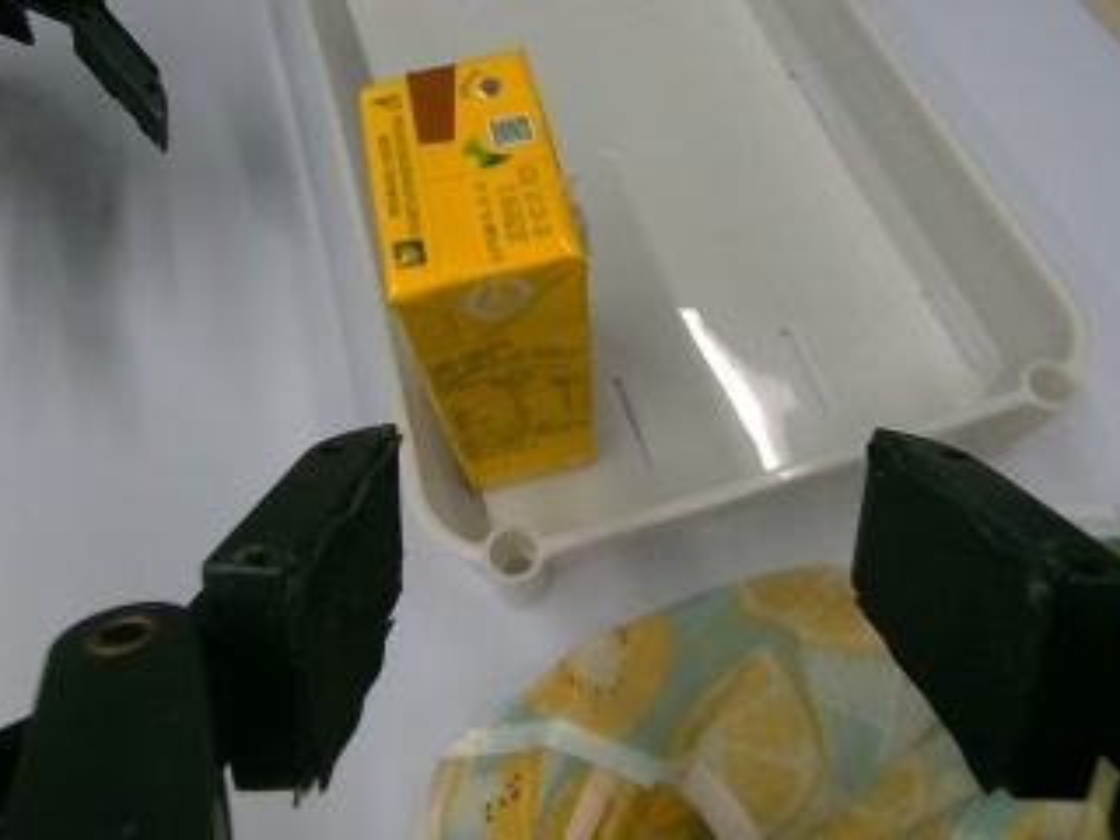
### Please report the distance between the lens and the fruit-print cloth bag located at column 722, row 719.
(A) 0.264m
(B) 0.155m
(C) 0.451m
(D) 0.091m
B

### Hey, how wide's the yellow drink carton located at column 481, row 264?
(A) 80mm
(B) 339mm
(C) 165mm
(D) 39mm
D

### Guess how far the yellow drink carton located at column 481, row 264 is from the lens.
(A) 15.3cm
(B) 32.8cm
A

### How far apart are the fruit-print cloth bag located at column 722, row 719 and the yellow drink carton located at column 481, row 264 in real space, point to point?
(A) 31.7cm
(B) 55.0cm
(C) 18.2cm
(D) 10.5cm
D

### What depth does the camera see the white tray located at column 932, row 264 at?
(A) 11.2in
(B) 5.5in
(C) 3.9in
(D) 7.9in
A

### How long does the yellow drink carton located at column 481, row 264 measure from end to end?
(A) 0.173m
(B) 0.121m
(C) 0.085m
B

